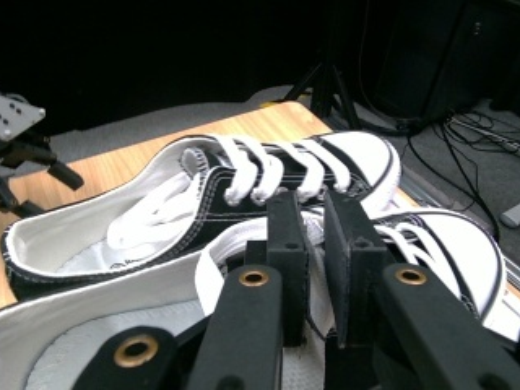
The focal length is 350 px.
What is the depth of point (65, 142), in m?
1.58
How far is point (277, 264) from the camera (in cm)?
7.5
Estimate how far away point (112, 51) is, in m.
1.47
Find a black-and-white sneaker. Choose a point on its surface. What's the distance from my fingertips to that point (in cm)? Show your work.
Where the fingertips would meet: pixel (308, 215), depth ≈ 11.2 cm
Black-and-white sneaker: pixel (203, 187), depth ≈ 17.0 cm
Ahead = object depth - fingertip depth = 17.0 - 11.2 = 5.8 cm
Right of the fingertips ≈ -4.6 cm
Down from the fingertips ≈ -1.0 cm
Total distance = √(ahead² + right² + down²) = √(5.8² + (-4.6)² + (-1.0)²) = 7.5 cm
